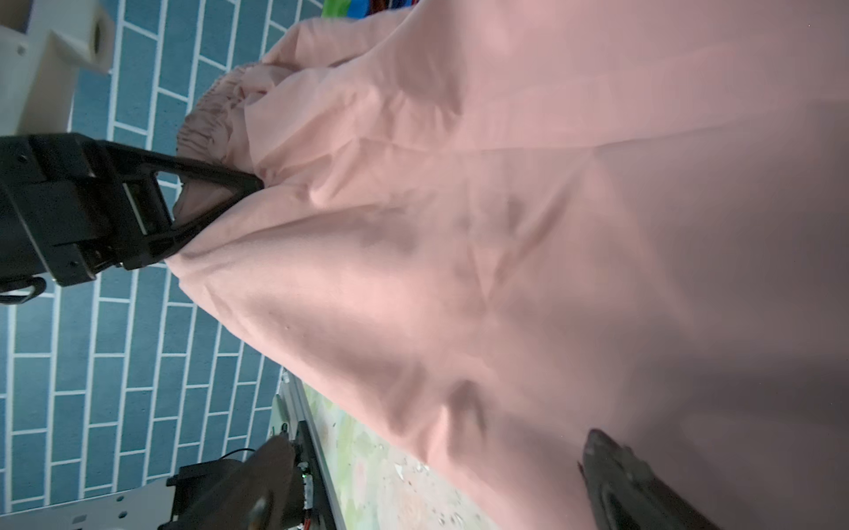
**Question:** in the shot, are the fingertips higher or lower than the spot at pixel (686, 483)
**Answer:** Higher.

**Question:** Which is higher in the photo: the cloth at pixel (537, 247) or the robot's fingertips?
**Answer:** The cloth at pixel (537, 247).

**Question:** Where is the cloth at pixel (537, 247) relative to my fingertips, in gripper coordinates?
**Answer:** Right: 5.4 cm, up: 3.3 cm and forward: 7.4 cm.

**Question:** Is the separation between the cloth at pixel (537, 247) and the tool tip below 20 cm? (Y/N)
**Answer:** Y.

